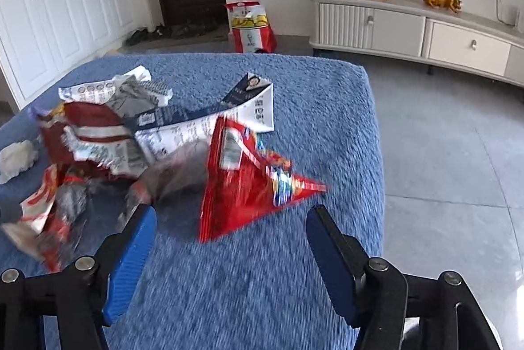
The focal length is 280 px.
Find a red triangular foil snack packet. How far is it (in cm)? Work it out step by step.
Position in the image: (248, 184)
Opposite edges: (220, 117), (263, 215)
Apparent span = √((263 − 220)² + (215 − 117)²) = 107 px
Actual span ≈ 7.2 cm
Depth = focal length × actual span ÷ apparent span = 280 × 7.2 ÷ 107 = 18.8 cm
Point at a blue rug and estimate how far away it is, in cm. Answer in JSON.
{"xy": [231, 323], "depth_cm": 13.5}
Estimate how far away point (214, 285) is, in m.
0.158
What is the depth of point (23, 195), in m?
0.244
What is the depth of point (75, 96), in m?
0.336
